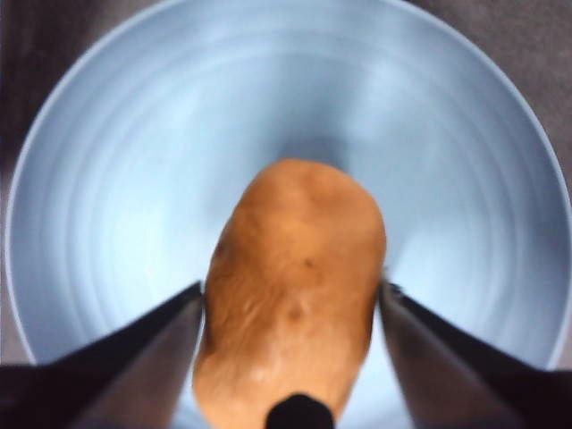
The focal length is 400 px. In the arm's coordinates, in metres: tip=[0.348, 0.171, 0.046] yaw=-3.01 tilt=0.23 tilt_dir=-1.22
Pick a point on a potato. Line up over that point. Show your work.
Potato: at (291, 286)
Spot straight below the gripper: (292, 291)
Gap right in the image ~ 0.000 m
Gap up in the image ~ 0.011 m
Image right, in the arm's axes = (cos(yaw), sin(yaw)) = (cos(-3.01), sin(-3.01)) = (-0.991, -0.131)
Image up, in the arm's axes = (-sin(yaw), cos(yaw)) = (0.131, -0.991)
Move = gap right * image right + gap up * image up = 0.000 * (-0.991, -0.131) + 0.011 * (0.131, -0.991) = (0.001, -0.011) m
Target = tip + move = (0.348, 0.171) + (0.001, -0.011) = (0.349, 0.160) m
Length of the move = sqrt(0.001**2 + (-0.011)**2) = 0.011 m
Lined up before moving (within 0.02 m)? 0.011 < 0.02, so yes
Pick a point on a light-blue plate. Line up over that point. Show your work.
Light-blue plate: at (115, 178)
Spot straight below the gripper: (292, 291)
Gap right in the image ~ -0.069 m
Gap up in the image ~ 0.034 m
Image right, in the arm's axes = (cos(yaw), sin(yaw)) = (cos(-3.01), sin(-3.01)) = (-0.991, -0.131)
Image up, in the arm's axes = (-sin(yaw), cos(yaw)) = (0.131, -0.991)
Move = gap right * image right + gap up * image up = -0.069 * (-0.991, -0.131) + 0.034 * (0.131, -0.991) = (0.073, -0.025) m
Target = tip + move = (0.348, 0.171) + (0.073, -0.025) = (0.421, 0.146) m
Length of the move = sqrt(0.073**2 + (-0.025)**2) = 0.077 m
Lined up before moving (within 0.02 m)? 0.077 >= 0.02, so no
